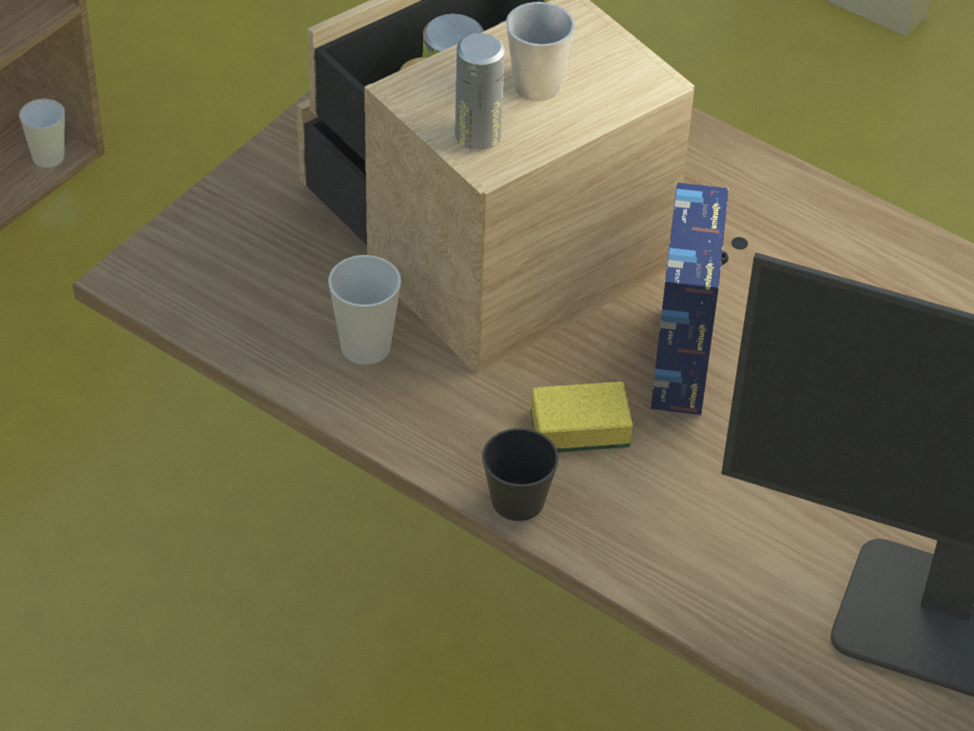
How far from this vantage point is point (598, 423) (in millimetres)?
2785

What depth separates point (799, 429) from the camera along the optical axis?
2.512 meters

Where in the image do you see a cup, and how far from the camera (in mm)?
[519,471], 2762 mm

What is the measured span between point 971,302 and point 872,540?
424 mm

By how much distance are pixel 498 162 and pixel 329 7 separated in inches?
73.48

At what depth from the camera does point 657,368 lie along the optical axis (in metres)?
2.801

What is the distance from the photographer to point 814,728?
2565 mm

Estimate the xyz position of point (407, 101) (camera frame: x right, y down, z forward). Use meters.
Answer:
(-0.092, -0.305, 2.775)

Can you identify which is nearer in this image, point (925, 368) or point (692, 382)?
point (925, 368)

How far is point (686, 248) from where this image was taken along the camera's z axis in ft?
8.966

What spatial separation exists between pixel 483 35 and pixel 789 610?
72.0cm

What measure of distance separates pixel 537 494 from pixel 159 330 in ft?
1.782

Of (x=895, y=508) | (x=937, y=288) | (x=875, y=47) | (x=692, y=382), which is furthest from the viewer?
(x=875, y=47)

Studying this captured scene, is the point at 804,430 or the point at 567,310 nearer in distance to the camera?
the point at 804,430

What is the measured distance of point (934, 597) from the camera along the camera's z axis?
263.3 centimetres

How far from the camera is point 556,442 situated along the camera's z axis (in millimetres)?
2790

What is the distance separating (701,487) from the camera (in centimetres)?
277.4

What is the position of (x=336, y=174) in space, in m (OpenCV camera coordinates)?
(-0.189, -0.238, 2.999)
